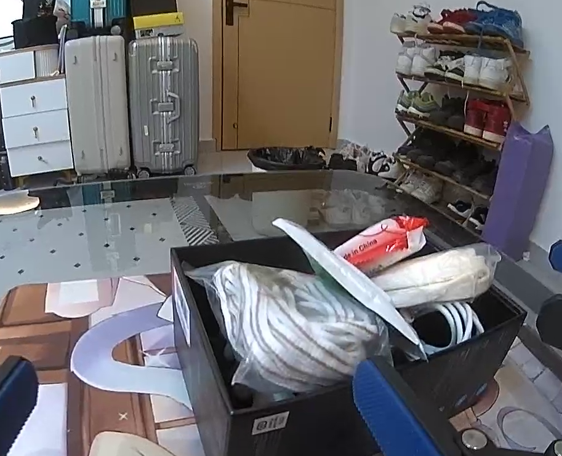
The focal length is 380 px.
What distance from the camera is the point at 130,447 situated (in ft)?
0.516

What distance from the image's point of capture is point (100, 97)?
158.1cm

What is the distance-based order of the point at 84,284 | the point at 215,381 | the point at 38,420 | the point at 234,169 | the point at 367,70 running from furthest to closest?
the point at 367,70 > the point at 234,169 > the point at 84,284 > the point at 38,420 > the point at 215,381

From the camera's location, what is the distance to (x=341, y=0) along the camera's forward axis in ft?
7.678

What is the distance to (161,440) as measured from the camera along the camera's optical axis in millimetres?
165

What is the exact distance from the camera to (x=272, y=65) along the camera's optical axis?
236.7 cm

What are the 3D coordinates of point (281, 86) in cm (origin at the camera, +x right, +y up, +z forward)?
(3.1, 95.6, 245.9)

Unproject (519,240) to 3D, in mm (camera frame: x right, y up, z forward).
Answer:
(1031, -36, 1383)

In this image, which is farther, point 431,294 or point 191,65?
point 191,65

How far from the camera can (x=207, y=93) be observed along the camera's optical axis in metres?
2.271

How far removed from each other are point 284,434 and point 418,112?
5.963ft

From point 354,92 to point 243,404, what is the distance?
2659 mm

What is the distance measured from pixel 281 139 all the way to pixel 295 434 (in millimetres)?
2597

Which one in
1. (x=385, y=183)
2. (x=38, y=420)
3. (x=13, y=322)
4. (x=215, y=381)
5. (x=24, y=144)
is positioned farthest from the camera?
(x=24, y=144)

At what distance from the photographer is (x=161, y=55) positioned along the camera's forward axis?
5.265ft

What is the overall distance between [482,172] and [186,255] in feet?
5.335

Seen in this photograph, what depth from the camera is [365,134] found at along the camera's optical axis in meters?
2.499

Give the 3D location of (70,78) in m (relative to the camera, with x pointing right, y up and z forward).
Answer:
(-0.950, 0.730, 1.482)

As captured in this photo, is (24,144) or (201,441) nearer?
(201,441)

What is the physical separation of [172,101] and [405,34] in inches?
47.72

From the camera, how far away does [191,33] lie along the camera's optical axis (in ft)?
6.746

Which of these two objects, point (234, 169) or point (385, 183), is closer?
point (385, 183)

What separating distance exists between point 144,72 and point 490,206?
1640 millimetres
